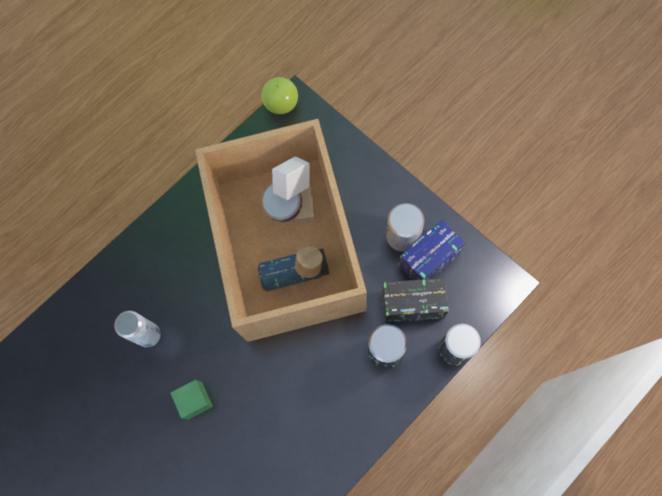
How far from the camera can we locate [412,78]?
230.8 cm

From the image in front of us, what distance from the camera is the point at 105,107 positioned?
2.333 meters

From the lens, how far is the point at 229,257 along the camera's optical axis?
133.4 centimetres

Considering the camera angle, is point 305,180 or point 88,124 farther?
point 88,124

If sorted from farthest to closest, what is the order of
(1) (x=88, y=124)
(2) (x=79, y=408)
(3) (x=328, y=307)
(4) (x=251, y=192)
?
(1) (x=88, y=124) > (4) (x=251, y=192) > (2) (x=79, y=408) > (3) (x=328, y=307)

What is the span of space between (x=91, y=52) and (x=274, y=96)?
4.144ft

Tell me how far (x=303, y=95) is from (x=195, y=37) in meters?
1.044

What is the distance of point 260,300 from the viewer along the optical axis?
1400 mm

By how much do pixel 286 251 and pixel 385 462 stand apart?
2.769ft

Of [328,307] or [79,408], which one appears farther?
[79,408]

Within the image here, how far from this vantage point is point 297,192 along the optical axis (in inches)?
53.26

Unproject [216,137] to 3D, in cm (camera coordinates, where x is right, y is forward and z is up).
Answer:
(-40.1, 227.5, 38.7)

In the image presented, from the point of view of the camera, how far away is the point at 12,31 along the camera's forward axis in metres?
2.448

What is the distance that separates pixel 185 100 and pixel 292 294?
1.200 metres

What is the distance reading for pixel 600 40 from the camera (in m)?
2.317

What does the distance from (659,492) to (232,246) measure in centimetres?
142.8

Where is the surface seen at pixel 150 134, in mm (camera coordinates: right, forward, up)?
(-638, 2291, 401)

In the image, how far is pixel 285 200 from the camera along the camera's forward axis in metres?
1.381

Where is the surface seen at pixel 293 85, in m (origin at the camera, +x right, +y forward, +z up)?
(-0.086, 1.489, 0.373)

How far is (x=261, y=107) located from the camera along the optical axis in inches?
60.73

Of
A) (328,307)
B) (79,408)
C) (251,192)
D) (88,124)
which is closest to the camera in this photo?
(328,307)

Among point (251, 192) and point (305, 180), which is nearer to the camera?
point (305, 180)

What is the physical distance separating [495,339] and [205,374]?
1017 mm
